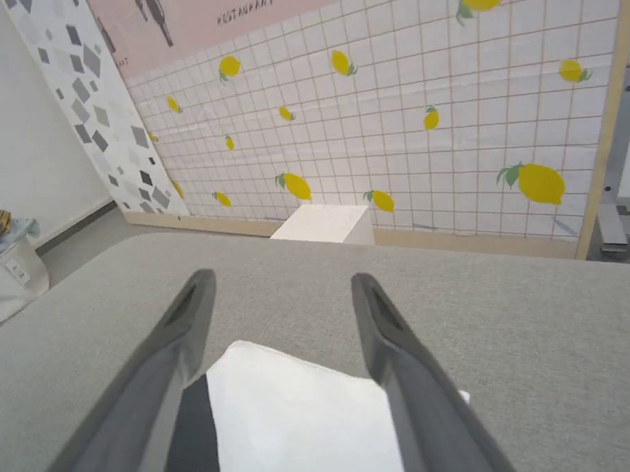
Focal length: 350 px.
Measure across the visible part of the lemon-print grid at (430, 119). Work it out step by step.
Actual size ~ 117.7 cm
Opposite edges: (145, 119), (600, 119)
Size in the image = 600 - 145 = 455 px
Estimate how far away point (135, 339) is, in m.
0.380
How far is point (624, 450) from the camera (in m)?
0.177
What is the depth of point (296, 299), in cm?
35.4
